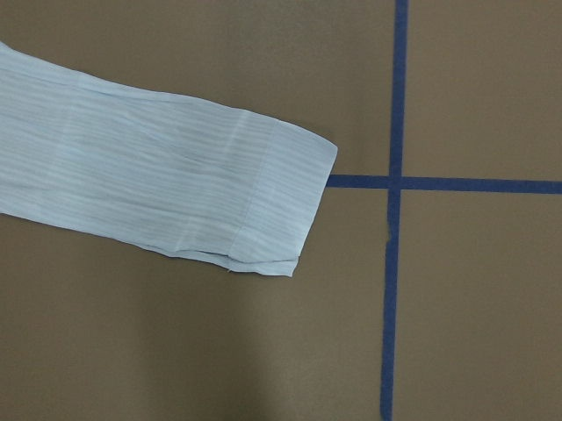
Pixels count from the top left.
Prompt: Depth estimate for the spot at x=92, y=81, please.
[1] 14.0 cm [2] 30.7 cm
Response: 2

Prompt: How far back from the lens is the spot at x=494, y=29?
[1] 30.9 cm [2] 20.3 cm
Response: 1

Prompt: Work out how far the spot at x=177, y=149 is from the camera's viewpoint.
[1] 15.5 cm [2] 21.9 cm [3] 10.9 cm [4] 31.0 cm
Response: 4

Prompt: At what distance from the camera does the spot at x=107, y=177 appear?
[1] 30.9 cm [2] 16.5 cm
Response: 1

